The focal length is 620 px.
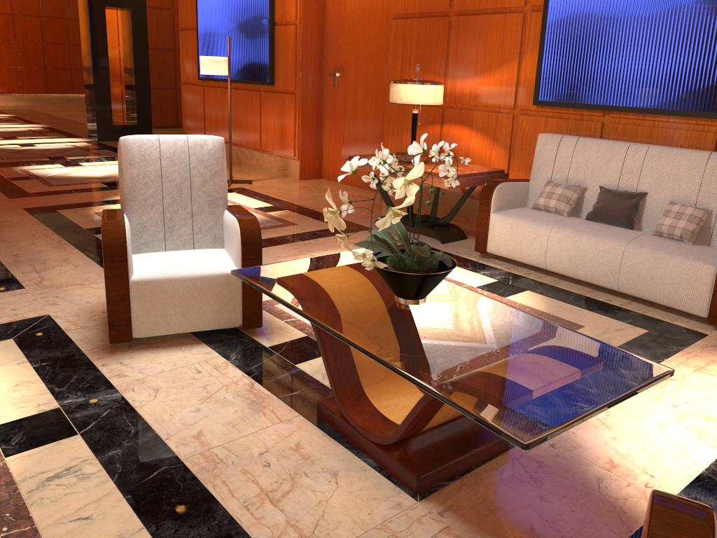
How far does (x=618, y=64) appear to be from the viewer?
4.39 metres

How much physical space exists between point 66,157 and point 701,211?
26.7 feet

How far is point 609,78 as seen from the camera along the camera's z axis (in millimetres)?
4453

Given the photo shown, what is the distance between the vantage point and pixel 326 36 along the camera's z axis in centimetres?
748

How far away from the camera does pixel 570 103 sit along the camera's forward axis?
471 centimetres

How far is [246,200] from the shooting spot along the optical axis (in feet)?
21.1

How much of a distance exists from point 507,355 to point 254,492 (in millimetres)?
925

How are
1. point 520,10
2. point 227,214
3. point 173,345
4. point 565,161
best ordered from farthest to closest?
point 520,10
point 565,161
point 227,214
point 173,345

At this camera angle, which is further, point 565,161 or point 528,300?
point 565,161

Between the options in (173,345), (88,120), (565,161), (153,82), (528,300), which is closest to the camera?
(173,345)

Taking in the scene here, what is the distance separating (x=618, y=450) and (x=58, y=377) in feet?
7.59

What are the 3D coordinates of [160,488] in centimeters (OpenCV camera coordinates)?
(-64, 79, 201)

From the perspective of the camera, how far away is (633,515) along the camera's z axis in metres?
1.98

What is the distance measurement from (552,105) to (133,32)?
8.40 metres

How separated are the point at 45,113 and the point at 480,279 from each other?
1535cm

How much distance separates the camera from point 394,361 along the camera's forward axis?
186cm

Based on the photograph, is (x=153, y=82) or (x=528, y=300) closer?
(x=528, y=300)

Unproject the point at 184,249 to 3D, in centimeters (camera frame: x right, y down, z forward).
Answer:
(-93, 3, 332)

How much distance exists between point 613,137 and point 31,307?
13.1ft

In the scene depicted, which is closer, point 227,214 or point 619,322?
point 227,214

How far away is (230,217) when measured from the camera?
3248 mm

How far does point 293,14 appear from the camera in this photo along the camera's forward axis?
23.9 feet

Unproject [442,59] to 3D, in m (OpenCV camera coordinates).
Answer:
(0.77, -1.69, 5.68)
